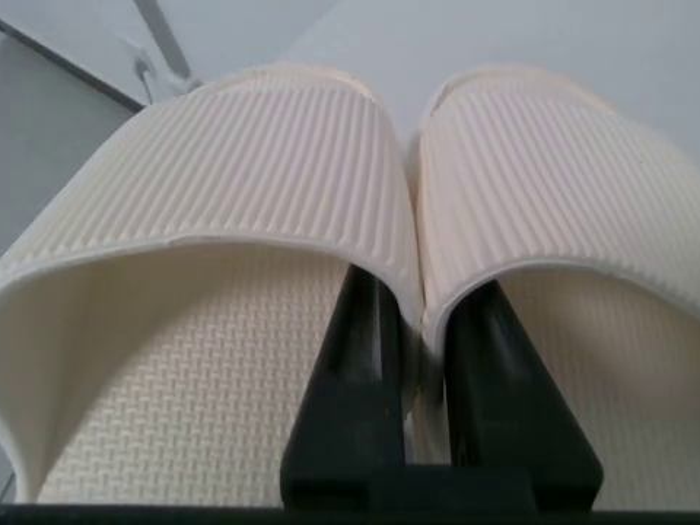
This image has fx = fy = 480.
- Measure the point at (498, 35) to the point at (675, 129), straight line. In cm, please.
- I get 14.1 cm.
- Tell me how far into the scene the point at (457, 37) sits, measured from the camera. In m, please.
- I'd estimate 0.352 m.
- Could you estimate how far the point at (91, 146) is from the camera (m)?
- It's roughly 1.414 m from the lens.
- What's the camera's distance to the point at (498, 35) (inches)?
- Close to 13.6 in.
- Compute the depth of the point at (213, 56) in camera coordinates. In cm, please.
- Depth: 76.2 cm.
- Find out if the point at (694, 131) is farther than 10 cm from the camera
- yes
